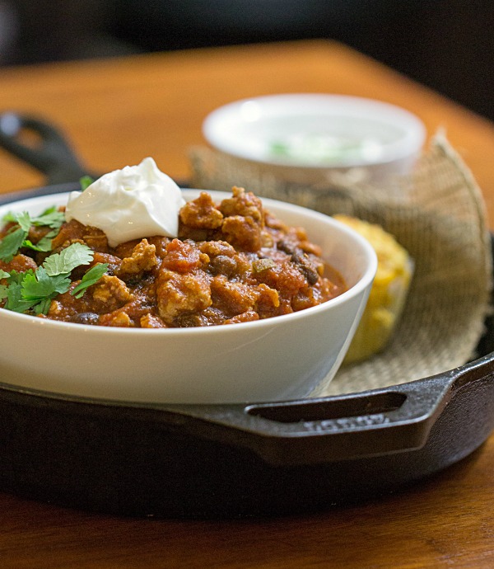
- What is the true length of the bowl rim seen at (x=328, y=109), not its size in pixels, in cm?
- 12.7 cm end to end.
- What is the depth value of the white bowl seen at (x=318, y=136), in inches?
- 28.1 in from the camera.
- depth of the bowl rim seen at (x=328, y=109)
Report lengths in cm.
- It's about 73.6 cm away.
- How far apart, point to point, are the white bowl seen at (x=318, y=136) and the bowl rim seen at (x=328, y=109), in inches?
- They're about 1.2 in apart.
